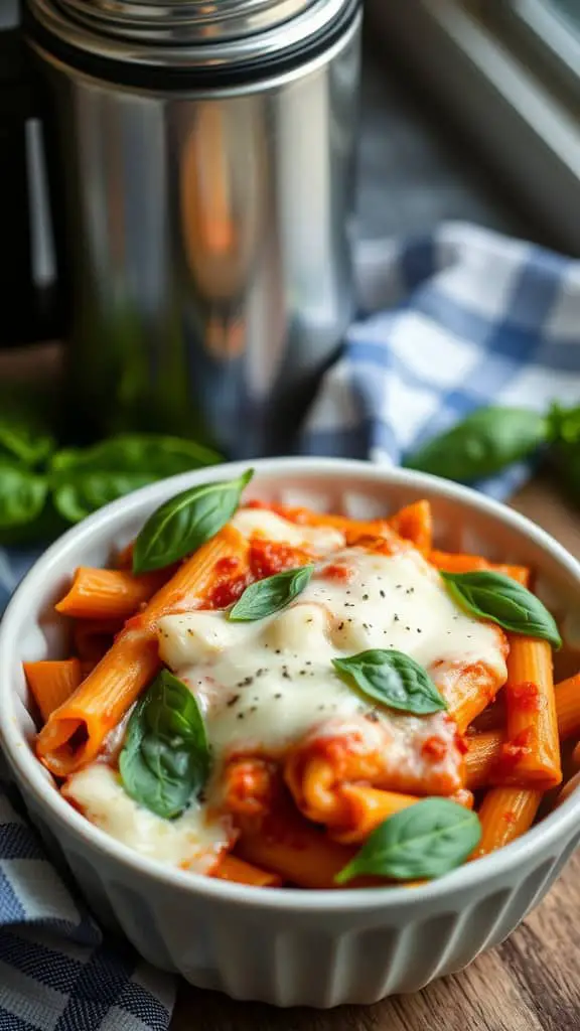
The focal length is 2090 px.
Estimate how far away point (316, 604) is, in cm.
46.8
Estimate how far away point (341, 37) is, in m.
0.55
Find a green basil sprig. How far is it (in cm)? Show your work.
Pixel: (118, 470)
Edge pixels: (53, 488), (212, 452)
Size in pixels = √((212 - 53)² + (488 - 452)²) = 163 px
True size ≈ 4.6 cm
Depth = focal length × true size / size in pixels = 2090 × 4.6 / 163 = 59.0 cm
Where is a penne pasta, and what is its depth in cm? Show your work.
Pixel: (301, 698)
Edge pixels: (25, 674), (578, 719)
Size in pixels = √((578 - 25)² + (719 - 674)²) = 555 px
True size ≈ 12.2 cm
Depth = focal length × true size / size in pixels = 2090 × 12.2 / 555 = 45.9 cm
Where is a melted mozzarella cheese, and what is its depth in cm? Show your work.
Pixel: (321, 632)
Edge pixels: (191, 688), (497, 629)
Size in pixels = √((497 - 191)² + (688 - 629)²) = 312 px
True size ≈ 6.9 cm
Depth = focal length × true size / size in pixels = 2090 × 6.9 / 312 = 46.2 cm
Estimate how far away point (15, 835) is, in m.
0.49
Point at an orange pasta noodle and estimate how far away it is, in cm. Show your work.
Pixel: (127, 663)
Edge pixels: (48, 768), (233, 529)
Size in pixels = √((233 - 48)² + (768 - 529)²) = 302 px
True size ≈ 6.7 cm
Depth = focal length × true size / size in pixels = 2090 × 6.7 / 302 = 46.4 cm
